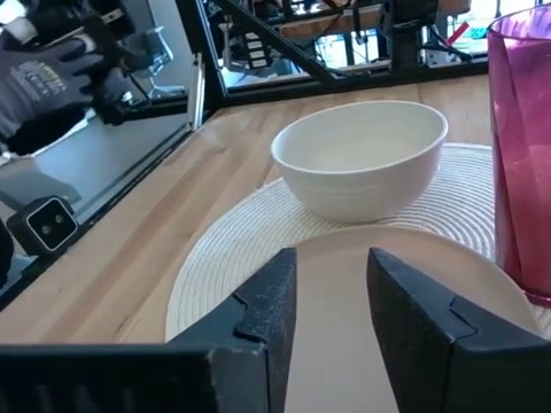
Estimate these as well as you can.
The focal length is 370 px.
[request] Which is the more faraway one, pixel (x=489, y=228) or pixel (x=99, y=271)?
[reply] pixel (x=99, y=271)
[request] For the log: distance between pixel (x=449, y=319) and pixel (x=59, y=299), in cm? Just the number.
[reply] 36.2
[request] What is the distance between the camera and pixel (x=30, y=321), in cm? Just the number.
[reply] 32.6
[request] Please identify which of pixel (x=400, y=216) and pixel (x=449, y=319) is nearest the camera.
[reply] pixel (x=449, y=319)
